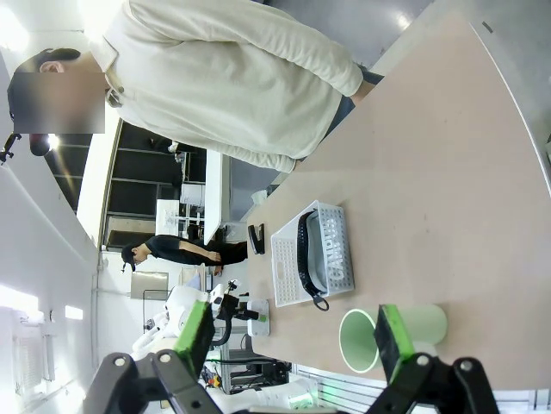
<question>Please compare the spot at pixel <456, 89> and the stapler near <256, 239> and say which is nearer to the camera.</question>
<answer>the spot at pixel <456, 89></answer>
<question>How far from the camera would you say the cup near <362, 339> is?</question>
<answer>roughly 42.1 centimetres</answer>
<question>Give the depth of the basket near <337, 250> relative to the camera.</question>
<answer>roughly 65.7 centimetres</answer>
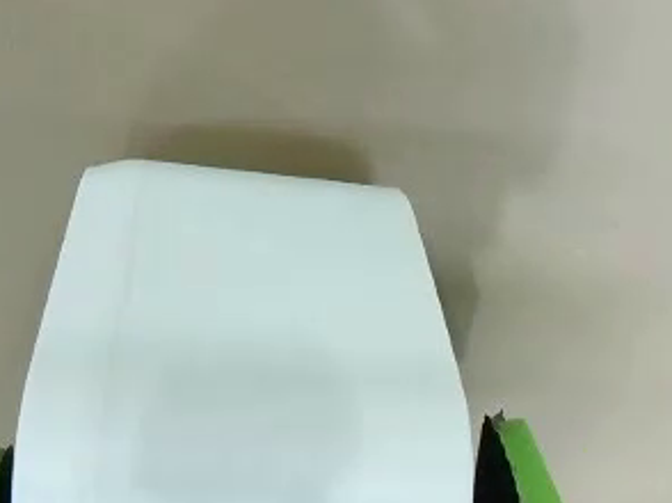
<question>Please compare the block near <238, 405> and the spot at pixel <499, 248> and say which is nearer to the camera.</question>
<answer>the block near <238, 405></answer>
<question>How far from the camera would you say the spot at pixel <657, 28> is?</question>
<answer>roughly 12.4 centimetres</answer>
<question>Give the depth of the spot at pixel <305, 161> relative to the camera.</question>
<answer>roughly 13.3 centimetres</answer>
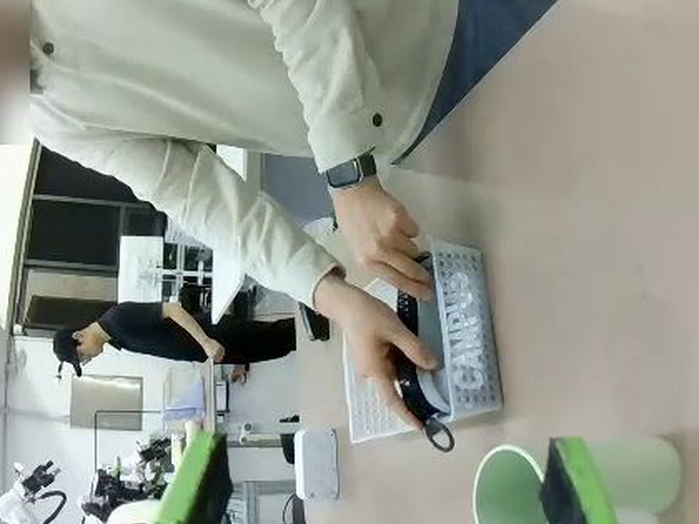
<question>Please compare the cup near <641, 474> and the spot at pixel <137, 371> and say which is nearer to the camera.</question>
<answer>the cup near <641, 474></answer>
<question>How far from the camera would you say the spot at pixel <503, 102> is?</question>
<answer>roughly 68.1 centimetres</answer>
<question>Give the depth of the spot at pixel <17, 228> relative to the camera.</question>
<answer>roughly 530.4 centimetres</answer>
